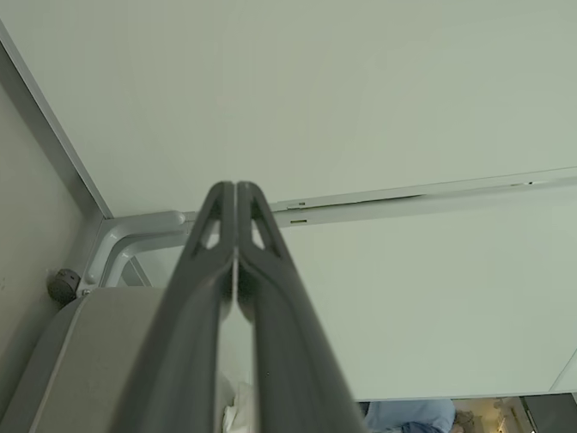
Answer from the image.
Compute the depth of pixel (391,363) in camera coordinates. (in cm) Roughly 139.4 centimetres.
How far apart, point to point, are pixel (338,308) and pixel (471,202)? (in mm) The distance is about 445 millimetres.
